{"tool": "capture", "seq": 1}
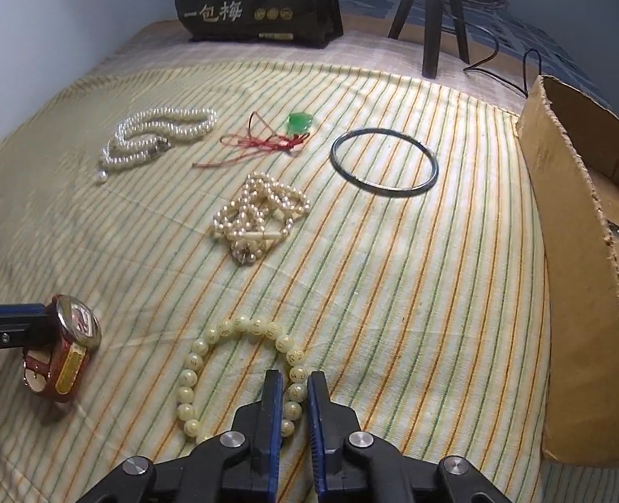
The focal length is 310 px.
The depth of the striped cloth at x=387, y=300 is 5.5 inches.
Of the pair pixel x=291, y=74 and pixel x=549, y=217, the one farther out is pixel x=291, y=74.
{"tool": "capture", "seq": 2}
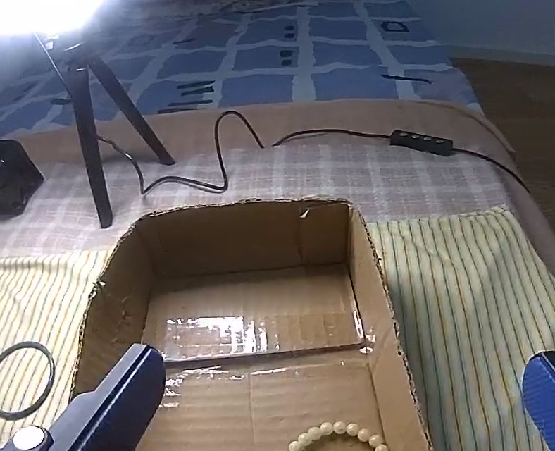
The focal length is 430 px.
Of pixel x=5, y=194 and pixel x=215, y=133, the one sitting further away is pixel x=215, y=133.
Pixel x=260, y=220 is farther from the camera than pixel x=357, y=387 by 2.2 inches.
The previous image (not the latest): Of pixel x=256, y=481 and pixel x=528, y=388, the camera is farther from pixel x=528, y=388.
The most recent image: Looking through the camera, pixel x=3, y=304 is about 13.3 inches away.
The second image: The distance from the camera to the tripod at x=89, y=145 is 15.7 inches.
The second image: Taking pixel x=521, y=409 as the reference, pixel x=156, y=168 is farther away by 10.1 inches.
